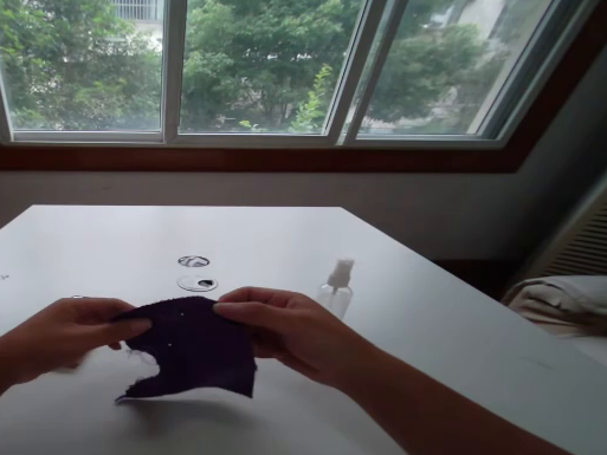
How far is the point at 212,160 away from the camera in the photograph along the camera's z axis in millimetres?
1949

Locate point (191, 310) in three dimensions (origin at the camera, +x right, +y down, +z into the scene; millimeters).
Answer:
(-87, 90, 296)

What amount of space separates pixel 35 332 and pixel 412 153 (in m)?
2.047

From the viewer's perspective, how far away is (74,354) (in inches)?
9.49

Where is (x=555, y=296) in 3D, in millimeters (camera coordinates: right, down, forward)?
(759, 319, 1569)

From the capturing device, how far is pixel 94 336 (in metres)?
0.252

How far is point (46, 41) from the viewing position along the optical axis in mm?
5595

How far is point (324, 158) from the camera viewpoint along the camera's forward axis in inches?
82.13

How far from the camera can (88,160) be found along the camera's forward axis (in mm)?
1719

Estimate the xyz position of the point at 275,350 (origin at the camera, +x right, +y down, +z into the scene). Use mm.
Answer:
(-18, 129, 296)

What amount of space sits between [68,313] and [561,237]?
2504mm

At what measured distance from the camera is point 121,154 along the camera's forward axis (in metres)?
1.743

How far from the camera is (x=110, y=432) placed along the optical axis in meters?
0.263

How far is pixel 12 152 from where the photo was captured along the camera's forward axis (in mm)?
1447
